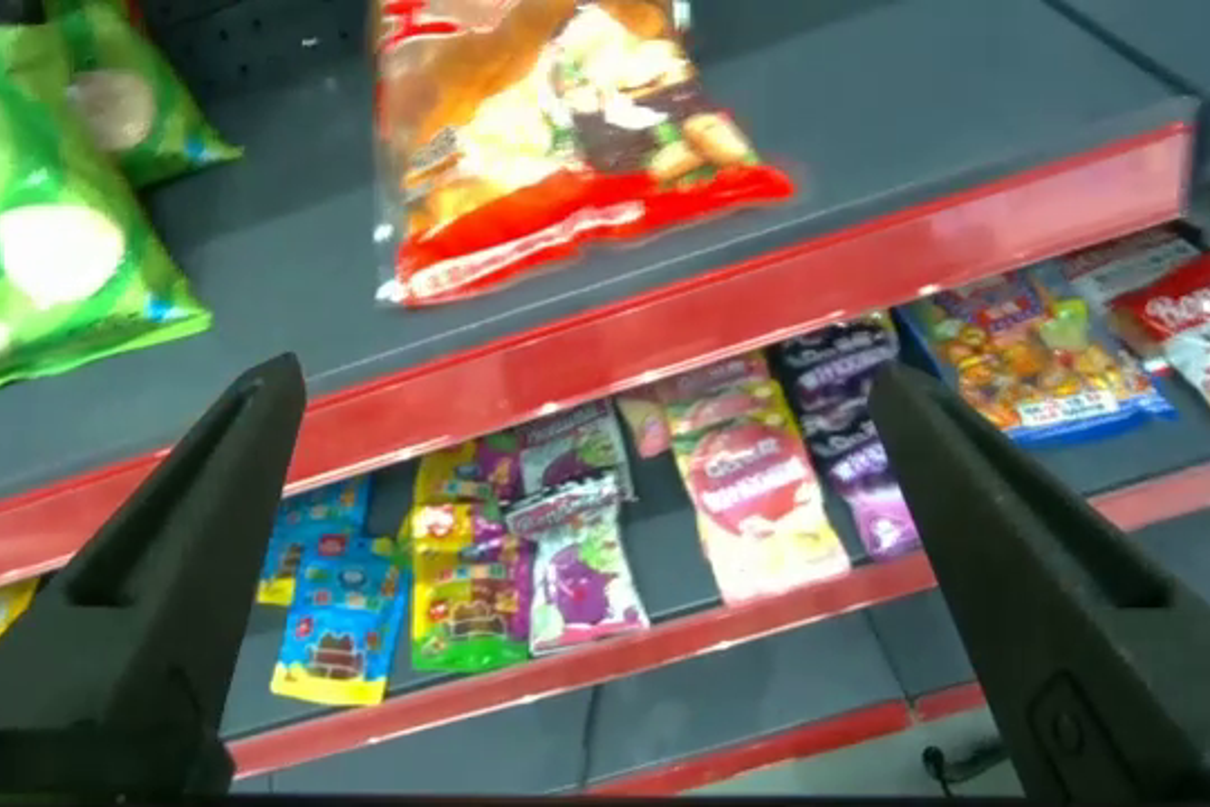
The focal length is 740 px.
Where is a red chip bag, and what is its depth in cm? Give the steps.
Position in the image: (561, 144)
Opposite edges: (381, 152), (749, 146)
Size in pixels = √((749 - 381)² + (152 - 146)²) = 368 px
Real size ≈ 16.3 cm
Depth = focal length × real size / size in pixels = 740 × 16.3 / 368 = 32.8 cm
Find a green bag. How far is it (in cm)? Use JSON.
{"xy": [32, 281], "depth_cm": 35.0}
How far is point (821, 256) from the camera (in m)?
0.304
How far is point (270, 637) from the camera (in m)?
0.700
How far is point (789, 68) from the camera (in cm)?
36.9
